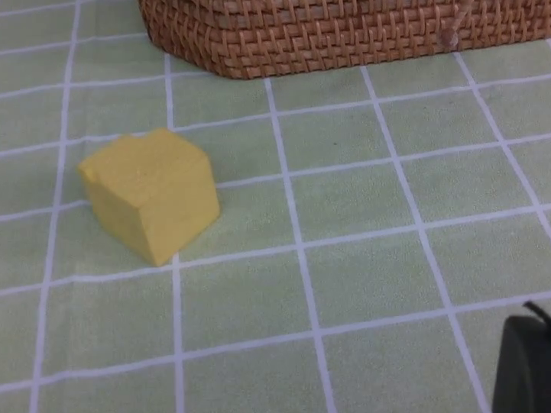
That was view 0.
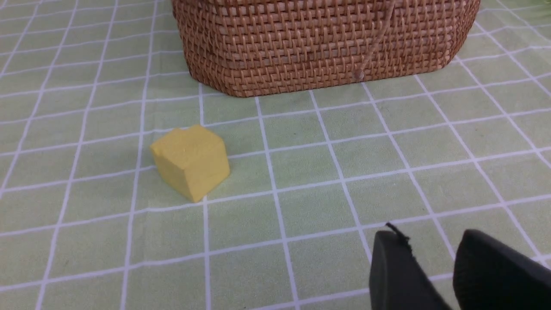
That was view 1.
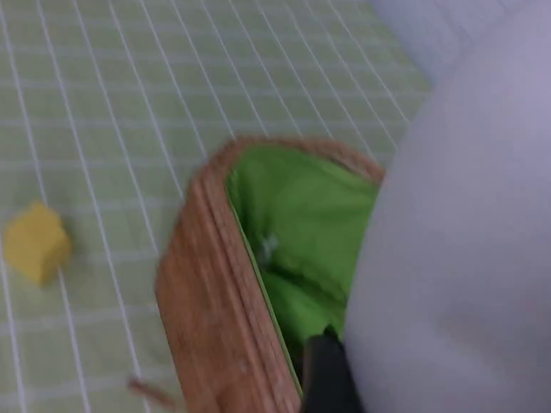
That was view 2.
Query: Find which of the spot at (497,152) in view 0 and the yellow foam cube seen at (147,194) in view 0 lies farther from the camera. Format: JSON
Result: {"answer": "spot at (497,152) in view 0"}
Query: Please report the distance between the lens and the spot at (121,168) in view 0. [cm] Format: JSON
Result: {"answer_cm": 25.2}
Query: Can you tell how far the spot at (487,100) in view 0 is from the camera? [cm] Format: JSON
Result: {"answer_cm": 31.4}
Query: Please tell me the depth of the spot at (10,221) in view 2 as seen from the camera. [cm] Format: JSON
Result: {"answer_cm": 53.4}
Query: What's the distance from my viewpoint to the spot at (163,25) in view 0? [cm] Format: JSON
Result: {"answer_cm": 34.3}
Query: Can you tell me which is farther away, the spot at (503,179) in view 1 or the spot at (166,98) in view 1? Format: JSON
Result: {"answer": "spot at (166,98) in view 1"}
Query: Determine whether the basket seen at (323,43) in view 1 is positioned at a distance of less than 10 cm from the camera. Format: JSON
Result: {"answer": false}
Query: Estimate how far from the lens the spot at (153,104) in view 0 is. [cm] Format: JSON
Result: {"answer_cm": 33.0}
